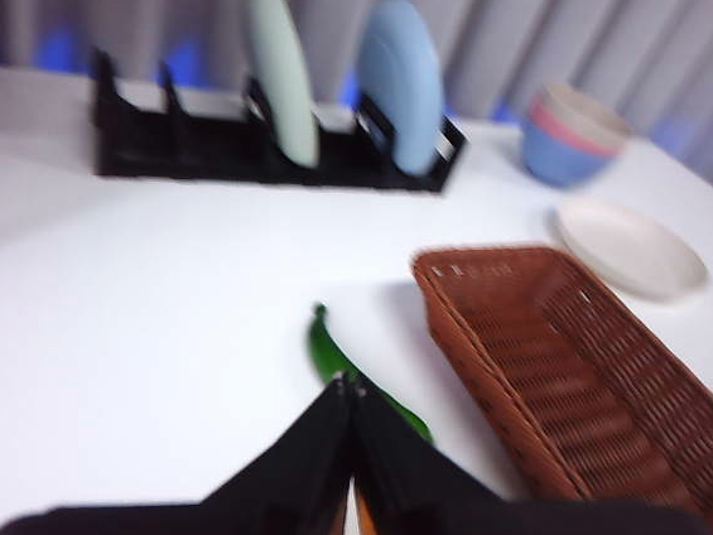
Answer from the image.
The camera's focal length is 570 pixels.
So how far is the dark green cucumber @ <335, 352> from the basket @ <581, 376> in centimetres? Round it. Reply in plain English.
They're about 23 cm apart.
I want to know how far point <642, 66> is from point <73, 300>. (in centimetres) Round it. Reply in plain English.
The distance is about 100 cm.
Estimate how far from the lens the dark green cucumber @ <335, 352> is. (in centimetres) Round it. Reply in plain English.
Approximately 43 cm.
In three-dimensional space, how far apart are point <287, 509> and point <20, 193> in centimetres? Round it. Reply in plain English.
It's about 52 cm.
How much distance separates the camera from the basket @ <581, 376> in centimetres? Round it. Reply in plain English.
I'd estimate 50 cm.
